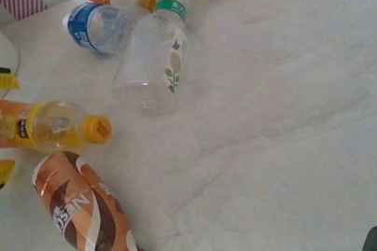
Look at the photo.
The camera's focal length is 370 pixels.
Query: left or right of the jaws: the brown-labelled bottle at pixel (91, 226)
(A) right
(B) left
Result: B
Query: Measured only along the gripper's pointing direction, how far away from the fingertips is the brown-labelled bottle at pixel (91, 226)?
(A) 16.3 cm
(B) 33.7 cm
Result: A
